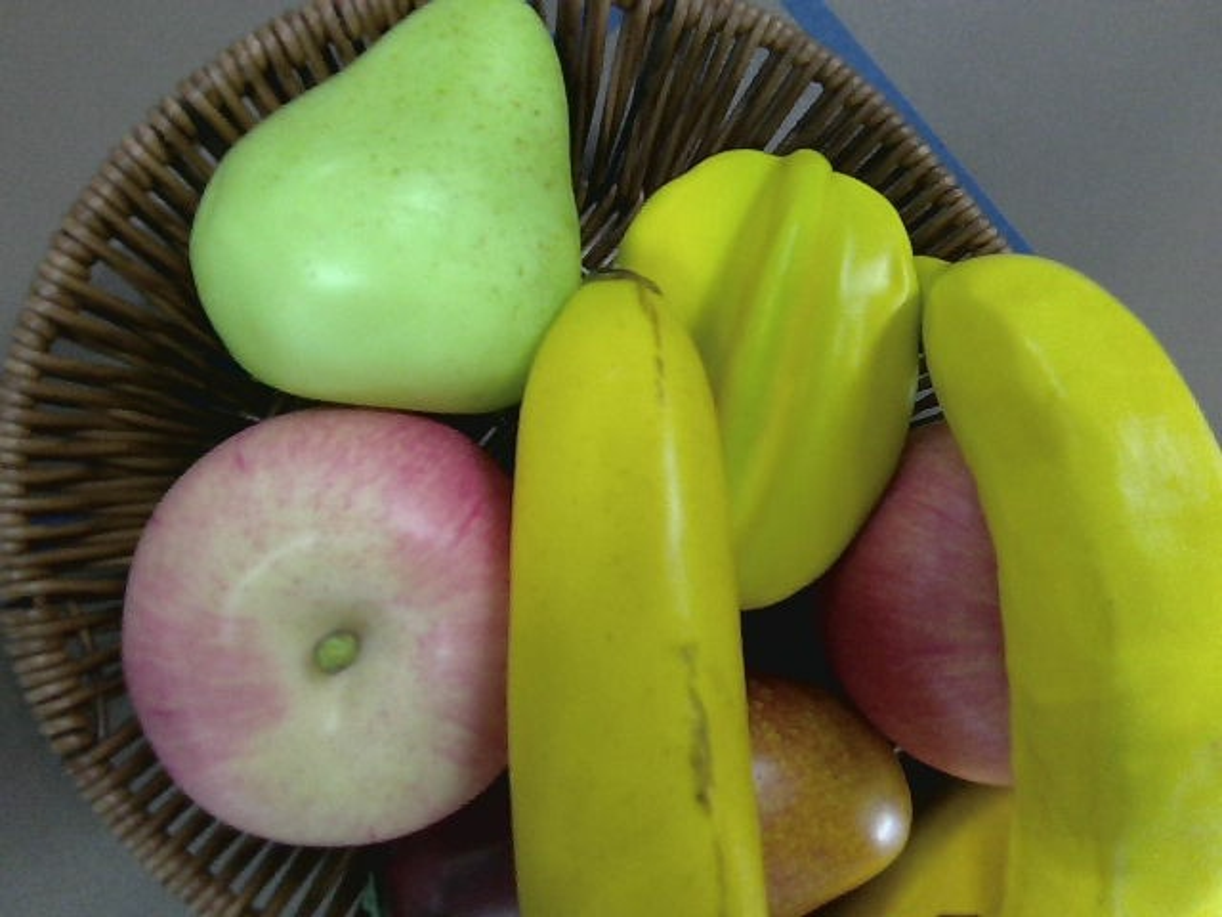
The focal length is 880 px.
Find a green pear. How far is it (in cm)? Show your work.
Location: (388, 234)
Edges: (199, 206), (575, 206)
Span in the image = 575 - 199 = 376 px
Actual span ≈ 6.9 cm
Distance = focal length × actual span / span in the image = 880 × 6.9 / 376 = 16.1 cm
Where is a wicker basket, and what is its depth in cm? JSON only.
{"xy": [121, 381], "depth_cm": 18.7}
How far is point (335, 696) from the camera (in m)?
0.15
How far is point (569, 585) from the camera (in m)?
0.13
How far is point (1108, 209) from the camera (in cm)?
26.6
